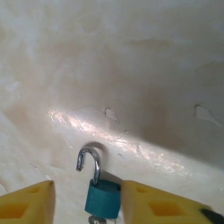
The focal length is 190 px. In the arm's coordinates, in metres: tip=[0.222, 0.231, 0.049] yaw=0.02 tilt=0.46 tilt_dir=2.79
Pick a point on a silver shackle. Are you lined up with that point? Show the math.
Silver shackle: pixel (97, 169)
Where the gripper would land: (113, 154)
Gap right in the picture ~ -0.008 m
Gap up in the picture ~ -0.010 m
Picture right, in the arm's axes = (cos(yaw), sin(yaw)) = (cos(0.02), sin(0.02)) = (1.000, 0.020)
Picture up, in the arm's axes = (-sin(yaw), cos(yaw)) = (-0.020, 1.000)
Move = gap right * picture right + gap up * picture up = -0.008 * (1.000, 0.020) + (-0.010) * (-0.020, 1.000) = (-0.008, -0.010) m
Goal = tip + move = (0.222, 0.231) + (-0.008, -0.010) = (0.214, 0.221) m
Length of the move = sqrt((-0.008)**2 + (-0.010)**2) = 0.013 m
Lined up (within 0.02 m)? 0.013 < 0.02, so yes
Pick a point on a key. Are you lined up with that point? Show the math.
Key: pixel (97, 223)
Where the gripper would land: (113, 154)
Gap right in the picture ~ -0.008 m
Gap up in the picture ~ -0.058 m
Picture right, in the arm's axes = (cos(yaw), sin(yaw)) = (cos(0.02), sin(0.02)) = (1.000, 0.020)
Picture up, in the arm's axes = (-sin(yaw), cos(yaw)) = (-0.020, 1.000)
Move = gap right * picture right + gap up * picture up = -0.008 * (1.000, 0.020) + (-0.058) * (-0.020, 1.000) = (-0.007, -0.058) m
Goal = tip + move = (0.222, 0.231) + (-0.007, -0.058) = (0.215, 0.173) m
Length of the move = sqrt((-0.007)**2 + (-0.058)**2) = 0.058 m
Lined up (within 0.02 m)? 0.058 >= 0.02, so no
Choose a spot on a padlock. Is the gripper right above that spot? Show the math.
Padlock: pixel (102, 197)
Where the gripper would land: (113, 154)
Gap right in the picture ~ -0.003 m
Gap up in the picture ~ -0.028 m
Picture right, in the arm's axes = (cos(yaw), sin(yaw)) = (cos(0.02), sin(0.02)) = (1.000, 0.020)
Picture up, in the arm's axes = (-sin(yaw), cos(yaw)) = (-0.020, 1.000)
Move = gap right * picture right + gap up * picture up = -0.003 * (1.000, 0.020) + (-0.028) * (-0.020, 1.000) = (-0.002, -0.028) m
Goal = tip + move = (0.222, 0.231) + (-0.002, -0.028) = (0.220, 0.203) m
Length of the move = sqrt((-0.002)**2 + (-0.028)**2) = 0.028 m
Lined up (within 0.02 m)? 0.028 >= 0.02, so no
